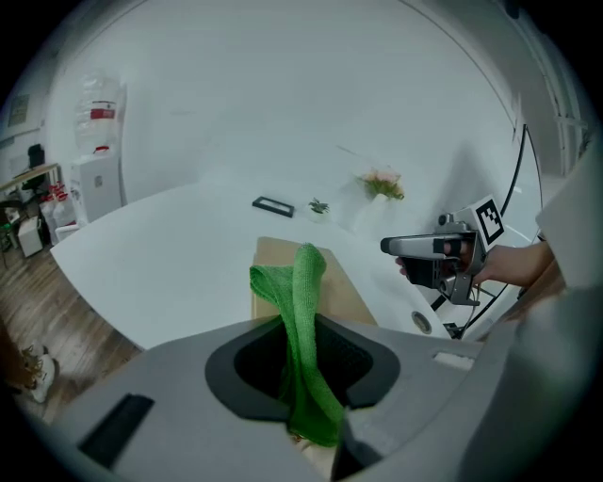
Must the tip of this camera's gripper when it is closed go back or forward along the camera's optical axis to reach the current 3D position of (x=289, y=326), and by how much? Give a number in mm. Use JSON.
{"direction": "back", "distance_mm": 19}

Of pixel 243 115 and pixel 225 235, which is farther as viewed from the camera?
pixel 243 115

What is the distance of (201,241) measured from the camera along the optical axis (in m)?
0.262

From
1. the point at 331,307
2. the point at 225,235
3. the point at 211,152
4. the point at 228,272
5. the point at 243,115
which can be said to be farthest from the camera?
the point at 211,152

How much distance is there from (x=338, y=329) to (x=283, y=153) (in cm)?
61.6

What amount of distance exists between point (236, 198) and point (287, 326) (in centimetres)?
54.5

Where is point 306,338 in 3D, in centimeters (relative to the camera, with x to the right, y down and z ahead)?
(0.4, 6.8, 8.7)

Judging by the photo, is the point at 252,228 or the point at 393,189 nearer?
the point at 252,228

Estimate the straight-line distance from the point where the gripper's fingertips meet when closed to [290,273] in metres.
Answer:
0.032

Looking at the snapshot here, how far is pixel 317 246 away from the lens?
1.364 ft

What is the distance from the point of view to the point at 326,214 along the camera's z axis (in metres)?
0.575

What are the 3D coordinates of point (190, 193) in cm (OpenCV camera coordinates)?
(-40.1, -17.4, 42.7)

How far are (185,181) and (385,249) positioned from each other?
33.78 inches

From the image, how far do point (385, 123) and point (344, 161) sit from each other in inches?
10.13

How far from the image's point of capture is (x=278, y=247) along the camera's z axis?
9.60 inches

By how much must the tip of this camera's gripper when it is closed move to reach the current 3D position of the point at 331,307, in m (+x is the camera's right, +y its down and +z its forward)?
(0.031, 0.033, 0.063)

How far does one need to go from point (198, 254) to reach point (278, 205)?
387 millimetres

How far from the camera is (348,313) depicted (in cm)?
17.1

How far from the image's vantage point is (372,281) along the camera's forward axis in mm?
359

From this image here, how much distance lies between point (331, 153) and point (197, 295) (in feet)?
2.040

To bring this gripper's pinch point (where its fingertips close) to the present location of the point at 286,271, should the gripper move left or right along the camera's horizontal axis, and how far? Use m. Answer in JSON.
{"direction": "left", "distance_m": 0.019}

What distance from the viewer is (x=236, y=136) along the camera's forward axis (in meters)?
0.487

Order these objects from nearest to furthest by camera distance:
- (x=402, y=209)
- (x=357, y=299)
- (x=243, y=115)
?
1. (x=357, y=299)
2. (x=243, y=115)
3. (x=402, y=209)

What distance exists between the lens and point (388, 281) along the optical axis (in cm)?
38.1

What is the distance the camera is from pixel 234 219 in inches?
14.99

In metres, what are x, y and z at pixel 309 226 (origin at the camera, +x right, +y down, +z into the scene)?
(0.031, -0.055, 0.522)

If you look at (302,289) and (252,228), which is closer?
(302,289)
